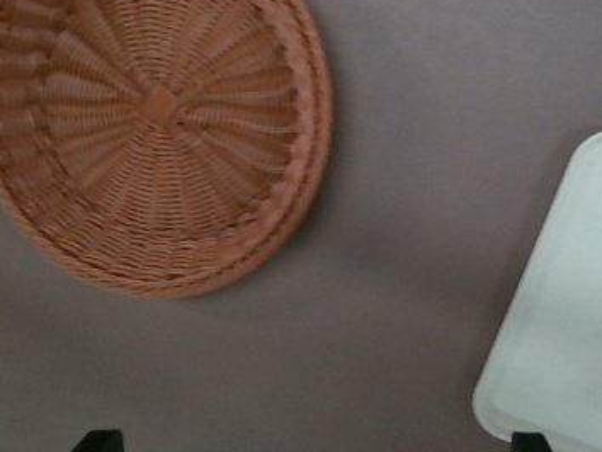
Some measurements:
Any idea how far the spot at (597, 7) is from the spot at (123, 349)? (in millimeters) 486 mm
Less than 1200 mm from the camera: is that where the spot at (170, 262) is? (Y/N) Y
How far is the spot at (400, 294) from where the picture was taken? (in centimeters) 53.7 cm
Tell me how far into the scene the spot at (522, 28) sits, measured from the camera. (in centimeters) 47.9 cm
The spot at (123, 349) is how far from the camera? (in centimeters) 61.1 cm
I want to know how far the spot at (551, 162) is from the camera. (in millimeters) 489 mm
